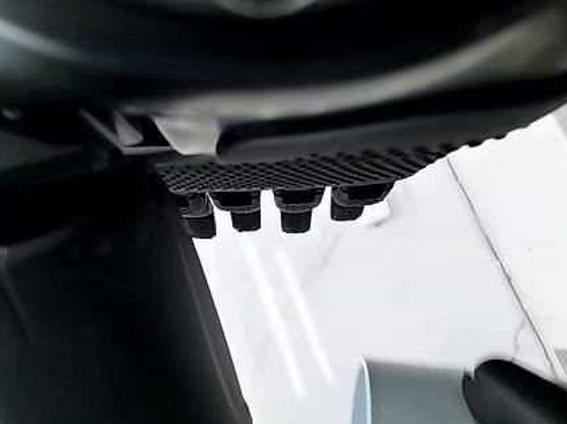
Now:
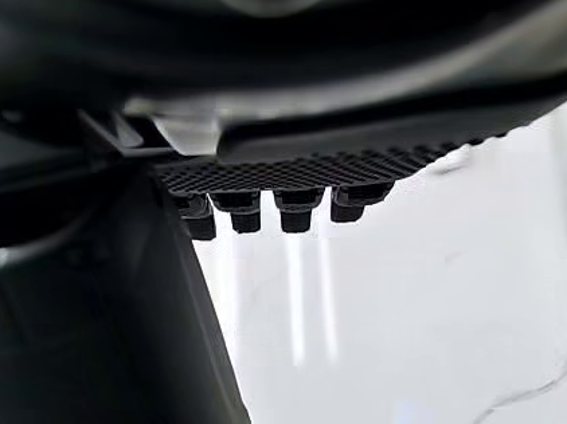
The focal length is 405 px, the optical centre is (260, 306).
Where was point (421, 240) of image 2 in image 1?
[380, 279]
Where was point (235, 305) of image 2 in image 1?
[249, 370]
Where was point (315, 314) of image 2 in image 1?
[317, 359]
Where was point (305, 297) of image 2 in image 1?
[305, 347]
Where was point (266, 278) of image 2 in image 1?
[268, 341]
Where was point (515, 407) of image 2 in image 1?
hidden
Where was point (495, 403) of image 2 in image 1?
hidden
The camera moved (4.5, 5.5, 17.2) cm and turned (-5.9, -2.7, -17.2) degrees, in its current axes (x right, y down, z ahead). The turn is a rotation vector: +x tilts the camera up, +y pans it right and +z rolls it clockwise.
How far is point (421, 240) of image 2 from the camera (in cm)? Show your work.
Match in image 1: (380, 279)
Lens distortion: small
With the camera's turn undone = (380, 279) rotated by (5.9, 2.7, 17.2) degrees = (411, 277)
Parallax in y = 277 - 240 = 37 px
Pixels from centre = 277 - 306 = -29 px
Depth = (focal length * move down - pixels from centre * move ahead) / parallax = (405 * 5.5 - (-29) * 17.2) / 37 = (2227.5 - (-498.8)) / 37 = 2726.3 / 37 = 73.7 cm
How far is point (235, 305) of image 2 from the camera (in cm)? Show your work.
Match in image 1: (249, 370)
Lens distortion: small
With the camera's turn undone = (249, 370) rotated by (5.9, 2.7, 17.2) degrees = (256, 325)
Parallax in x = 256 - 235 = 21 px
Pixels from centre = 256 - 260 = -4 px
Depth = (focal length * move right - pixels from centre * move ahead) / parallax = (405 * 4.5 - (-4) * 17.2) / 21 = (1822.5 - (-68.8)) / 21 = 1891.3 / 21 = 90.1 cm
